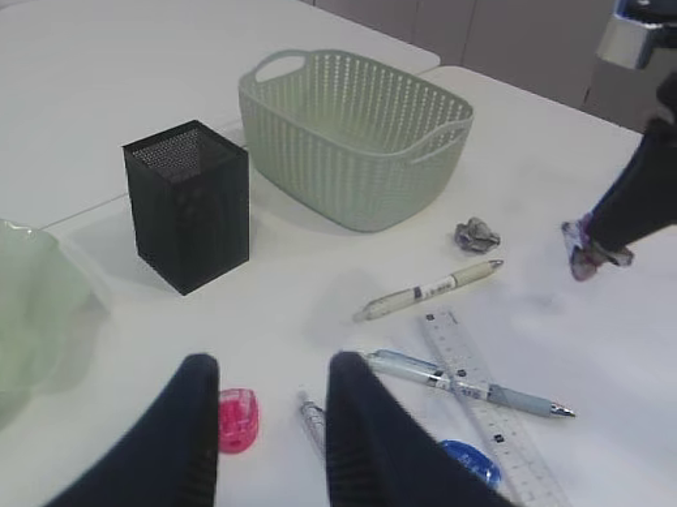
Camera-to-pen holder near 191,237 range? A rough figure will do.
494 millimeters
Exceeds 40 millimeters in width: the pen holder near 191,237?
Yes
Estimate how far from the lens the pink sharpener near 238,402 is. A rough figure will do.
416 millimeters
